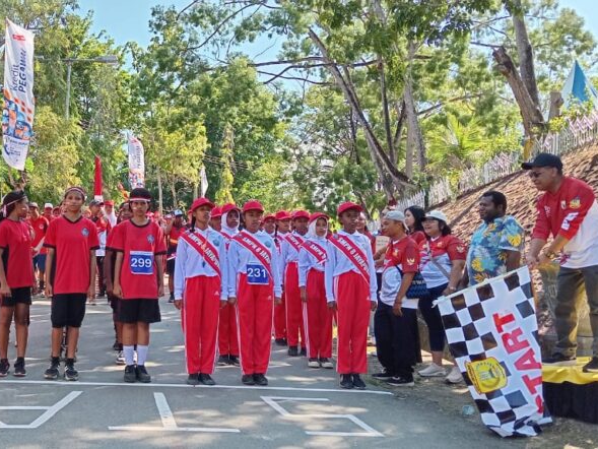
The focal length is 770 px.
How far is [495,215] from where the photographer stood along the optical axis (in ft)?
25.0

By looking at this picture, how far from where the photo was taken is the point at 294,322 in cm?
1136

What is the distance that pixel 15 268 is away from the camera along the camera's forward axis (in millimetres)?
8412

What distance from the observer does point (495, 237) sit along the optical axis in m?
7.60

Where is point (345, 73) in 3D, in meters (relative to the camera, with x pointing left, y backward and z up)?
(-1.47, -24.18, 4.75)

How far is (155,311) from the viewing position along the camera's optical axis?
835 centimetres

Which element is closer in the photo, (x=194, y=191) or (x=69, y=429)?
(x=69, y=429)

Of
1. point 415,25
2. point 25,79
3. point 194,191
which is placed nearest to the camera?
point 415,25

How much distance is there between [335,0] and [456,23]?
2.22 m

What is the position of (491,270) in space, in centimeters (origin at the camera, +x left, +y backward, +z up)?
(-191, -760, -46)

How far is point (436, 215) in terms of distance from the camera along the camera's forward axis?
8.99 metres

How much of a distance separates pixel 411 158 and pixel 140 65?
879 cm

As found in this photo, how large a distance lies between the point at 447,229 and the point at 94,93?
3479cm

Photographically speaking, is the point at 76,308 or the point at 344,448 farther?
the point at 76,308

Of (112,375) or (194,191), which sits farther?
(194,191)

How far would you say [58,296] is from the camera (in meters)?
8.31

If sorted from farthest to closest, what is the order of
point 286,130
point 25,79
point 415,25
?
point 286,130, point 25,79, point 415,25

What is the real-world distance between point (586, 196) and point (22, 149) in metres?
13.0

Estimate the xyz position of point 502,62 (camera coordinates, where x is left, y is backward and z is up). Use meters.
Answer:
(-4.63, -17.53, 3.69)

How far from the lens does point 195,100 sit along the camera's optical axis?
22.7m

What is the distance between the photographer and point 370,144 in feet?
75.2

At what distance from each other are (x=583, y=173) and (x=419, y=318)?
4.16 metres

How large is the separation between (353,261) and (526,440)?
2.95m
